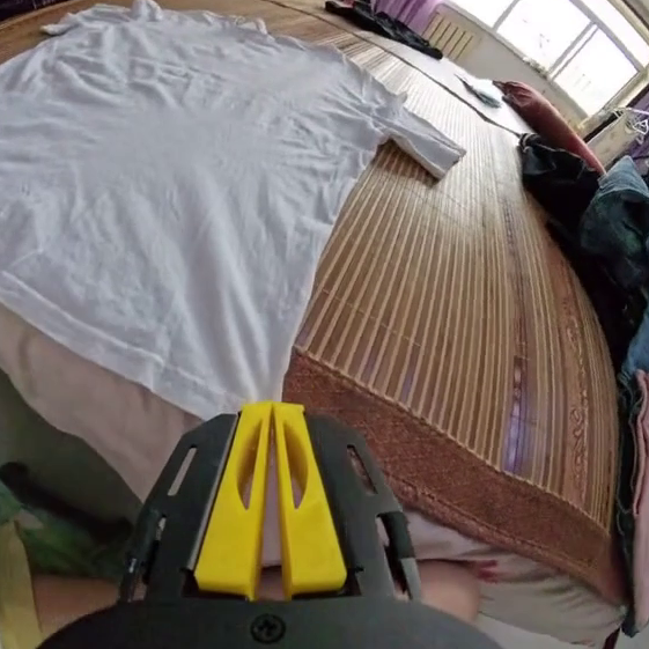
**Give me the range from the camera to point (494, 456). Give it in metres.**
0.315 metres.

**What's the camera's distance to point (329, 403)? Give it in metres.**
That's 0.278 metres.

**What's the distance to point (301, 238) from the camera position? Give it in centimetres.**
About 35.5 centimetres from the camera.

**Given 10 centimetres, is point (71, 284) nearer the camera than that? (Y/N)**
N

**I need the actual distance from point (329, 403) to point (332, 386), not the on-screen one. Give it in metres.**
0.016 metres or so.

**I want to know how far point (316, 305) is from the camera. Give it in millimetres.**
I'd estimate 320 millimetres.

